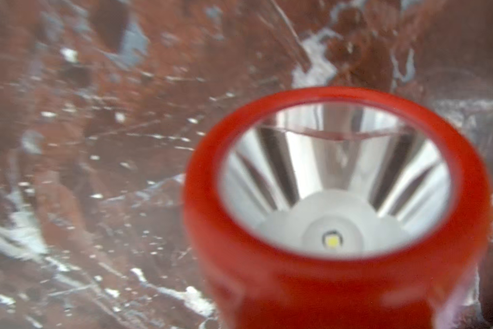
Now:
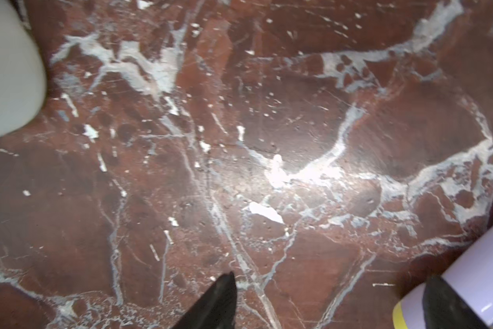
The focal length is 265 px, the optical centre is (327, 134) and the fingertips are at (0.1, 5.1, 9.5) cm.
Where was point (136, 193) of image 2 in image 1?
out of view
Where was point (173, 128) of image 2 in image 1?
[72, 283]
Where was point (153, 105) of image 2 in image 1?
[40, 266]
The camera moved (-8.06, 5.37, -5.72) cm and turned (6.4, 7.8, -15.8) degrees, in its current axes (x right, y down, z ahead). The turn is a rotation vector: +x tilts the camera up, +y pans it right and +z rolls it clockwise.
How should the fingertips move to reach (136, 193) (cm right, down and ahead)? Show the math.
Same point in image 1: out of view, so can't triangulate
Estimated depth ≈ 19.9 cm
Right of the camera ≈ -14.3 cm
Down from the camera ≈ 4.1 cm
Offset = (right, down, depth) − fingertips = (-14.3, 4.1, 19.9) − (0.1, 5.1, 9.5) = (-14.4, -1.0, 10.4) cm
Between the fingers? no
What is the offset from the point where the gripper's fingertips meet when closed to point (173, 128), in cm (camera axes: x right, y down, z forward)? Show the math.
Same point in image 1: (72, 283)
Lens distortion: small
Without the rotation = (72, 283) rotated by (-6.4, -7.8, 15.8) degrees = (-76, 254)
Disparity in x = -76 − 173 = -249 px
Pixels from centre = -76 − 327 = -403 px
Depth = (focal length × move right − pixels from centre × move ahead) / disparity = (265 × (-8.06) − (-403) × (-5.72)) / (-249) = (-2135.9 − 2305.16) / (-249) = -4441.06 / (-249) = 17.8 cm
Right of the camera = (x − centre x) × depth / focal length = (173 − 327) × 17.8 / 265 = -10.3 cm
Down from the camera = (y − centre y) × depth / focal length = (128 − 134) × 17.8 / 265 = -0.4 cm
Offset = (right, down, depth) − fingertips = (-10.3, -0.4, 17.8) − (0.1, 5.1, 9.5) = (-10.4, -5.5, 8.3) cm
Between the fingers? no
